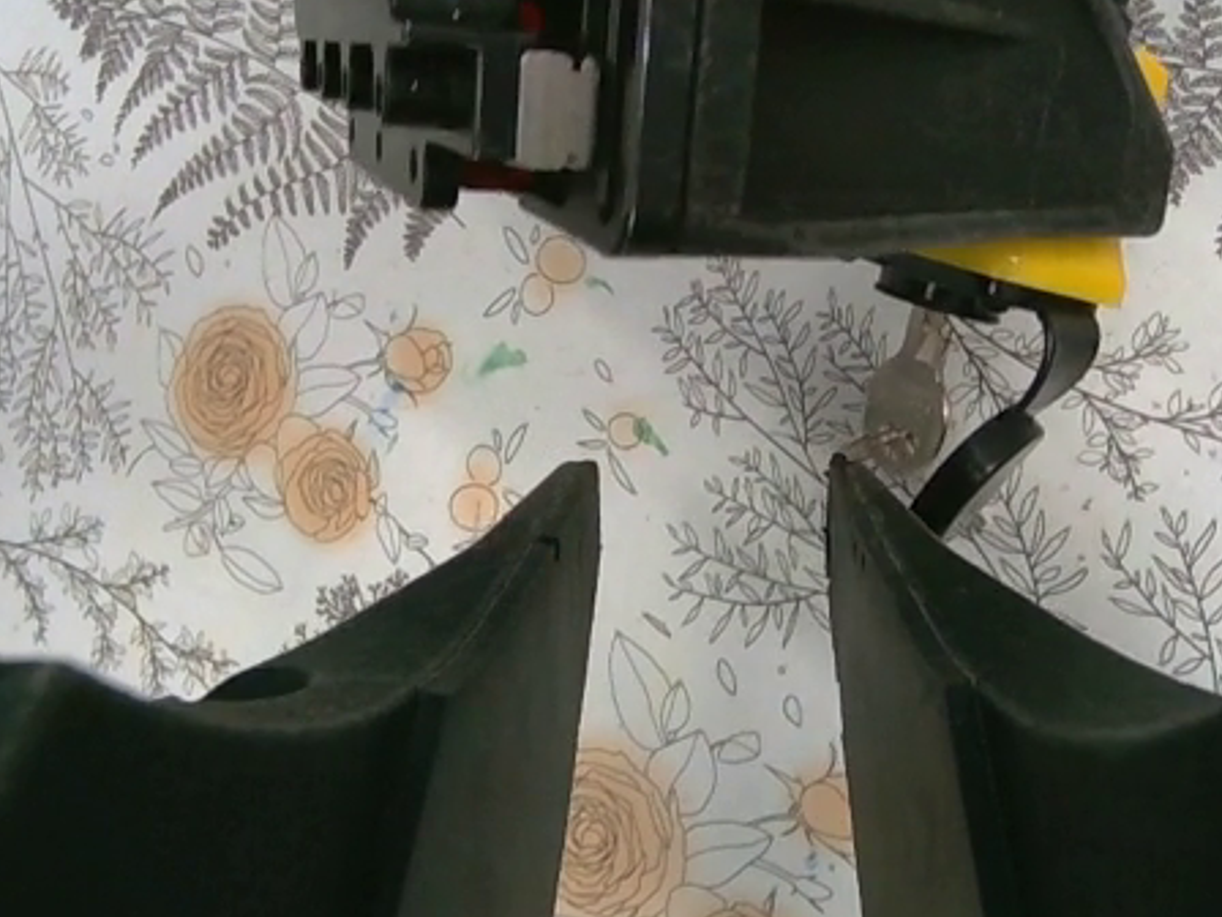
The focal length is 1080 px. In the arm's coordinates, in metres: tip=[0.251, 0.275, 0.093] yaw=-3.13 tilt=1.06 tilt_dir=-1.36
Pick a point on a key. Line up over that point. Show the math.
Key: pixel (904, 397)
Going straight down, the gripper lands at: (840, 496)
Offset right in the picture ≈ 0.014 m
Offset up in the picture ≈ 0.020 m
Picture right, in the arm's axes = (cos(yaw), sin(yaw)) = (cos(-3.13), sin(-3.13)) = (-1.000, -0.012)
Picture up, in the arm's axes = (-sin(yaw), cos(yaw)) = (0.012, -1.000)
Move = offset right · picture right + offset up · picture up = 0.014 · (-1.000, -0.012) + 0.020 · (0.012, -1.000) = (-0.014, -0.020) m
Goal = tip + move = (0.251, 0.275) + (-0.014, -0.020) = (0.237, 0.255) m
Distance to move = √((-0.014)² + (-0.020)²) = 0.024 m
Already lined up (within 0.02 m)? 0.024 ≥ 0.02, so no
